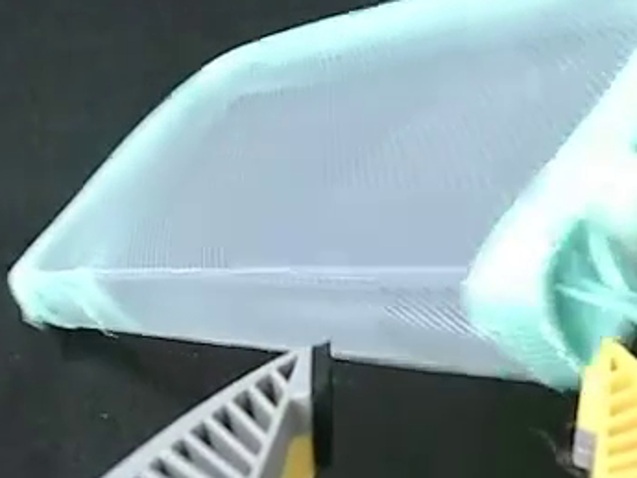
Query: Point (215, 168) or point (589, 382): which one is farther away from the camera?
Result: I think point (215, 168).
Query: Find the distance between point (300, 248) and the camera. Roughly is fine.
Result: Estimated at 228 mm.
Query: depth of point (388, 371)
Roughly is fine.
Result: Somewhere near 278 mm.
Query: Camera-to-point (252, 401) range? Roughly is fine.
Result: 109 mm or so.
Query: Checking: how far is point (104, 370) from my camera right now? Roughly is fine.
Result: That's 281 mm.
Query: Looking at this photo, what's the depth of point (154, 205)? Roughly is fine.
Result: Looks like 275 mm.
